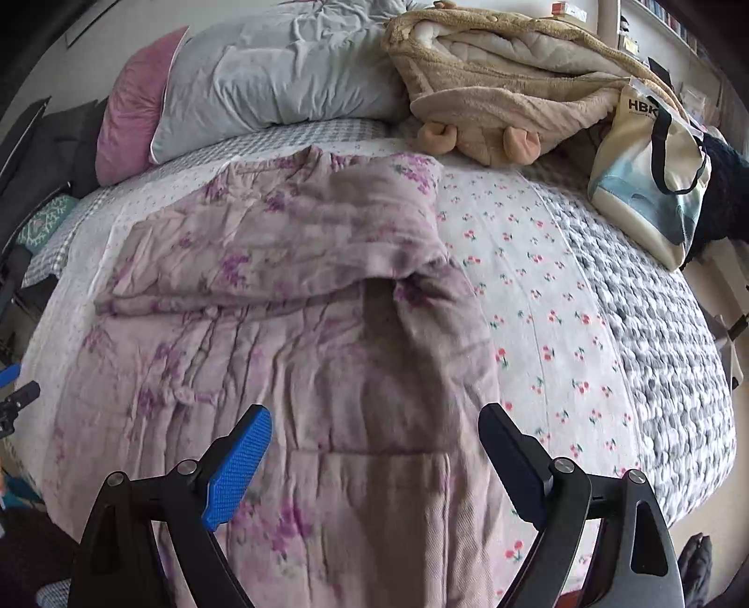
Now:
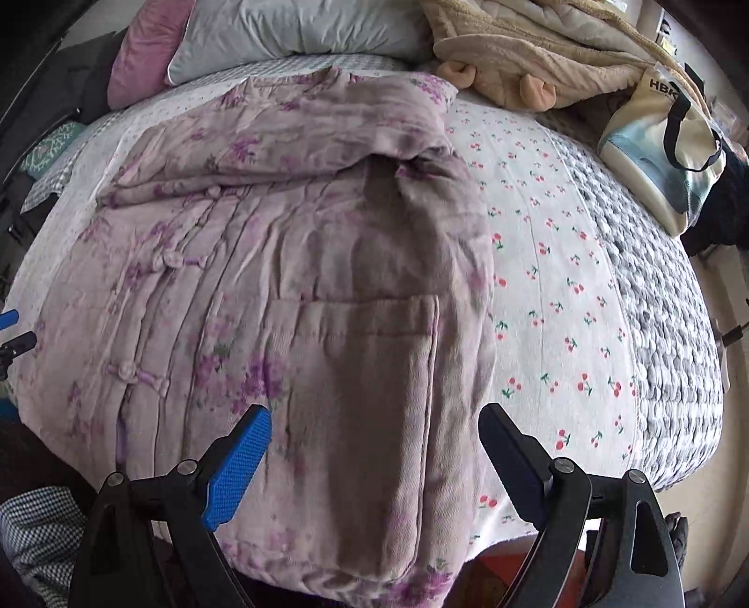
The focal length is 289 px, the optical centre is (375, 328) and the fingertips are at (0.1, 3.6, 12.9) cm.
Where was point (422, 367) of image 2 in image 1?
[437, 518]
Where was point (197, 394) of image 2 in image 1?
[235, 533]
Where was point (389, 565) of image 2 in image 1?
out of view
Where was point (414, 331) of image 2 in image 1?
[428, 489]
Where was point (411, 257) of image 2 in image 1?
[419, 408]
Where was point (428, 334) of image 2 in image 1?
[441, 491]
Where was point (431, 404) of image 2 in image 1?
[447, 547]
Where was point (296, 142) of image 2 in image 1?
[286, 265]
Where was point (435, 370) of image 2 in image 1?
[449, 518]
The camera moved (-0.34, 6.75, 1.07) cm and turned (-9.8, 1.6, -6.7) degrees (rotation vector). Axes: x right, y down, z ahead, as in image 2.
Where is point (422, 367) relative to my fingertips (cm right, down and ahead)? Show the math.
Same point in image 1: (437, 518)
Lens distortion: too large to triangulate
Depth ≈ 14.3 cm
Right of the camera = (x − centre x) × depth ÷ focal length = (422 − 375) × 14.3 ÷ 289 = 2.3 cm
Down from the camera = (y − centre y) × depth ÷ focal length = (367 − 328) × 14.3 ÷ 289 = 1.9 cm
From the fingertips = (right, down, depth) − fingertips = (2.3, 1.9, 14.3) − (0.1, 3.6, 12.9) = (2.2, -1.7, 1.4) cm
Between the fingers? no
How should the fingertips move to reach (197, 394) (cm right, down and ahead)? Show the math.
Same point in image 1: (235, 533)
Lens distortion: too large to triangulate
Depth ≈ 17.0 cm
Right of the camera ≈ -12.5 cm
Down from the camera ≈ 4.6 cm
From the fingertips = (right, down, depth) − fingertips = (-12.5, 4.6, 17.0) − (0.1, 3.6, 12.9) = (-12.6, 1.0, 4.1) cm
Between the fingers? no
